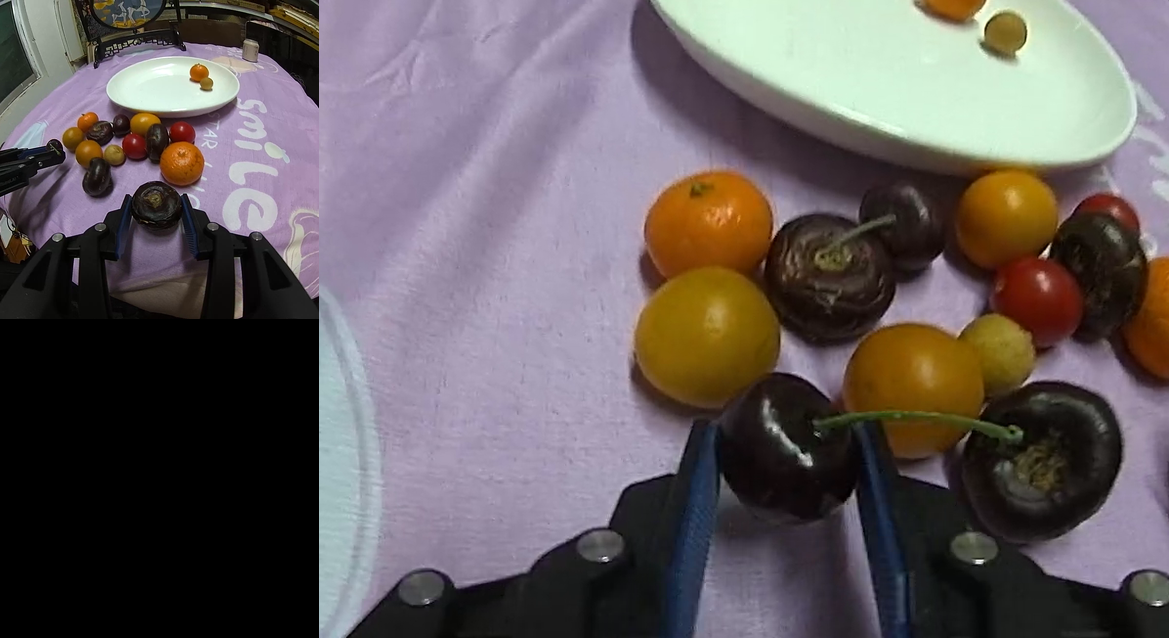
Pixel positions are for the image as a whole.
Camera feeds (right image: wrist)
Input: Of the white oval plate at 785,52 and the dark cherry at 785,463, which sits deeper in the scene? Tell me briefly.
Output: the white oval plate
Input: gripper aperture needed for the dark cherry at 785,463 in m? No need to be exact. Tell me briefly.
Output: Looks like 0.03 m.
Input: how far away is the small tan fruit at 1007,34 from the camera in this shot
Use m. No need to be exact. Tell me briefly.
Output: The camera is 0.30 m from the small tan fruit at 1007,34.
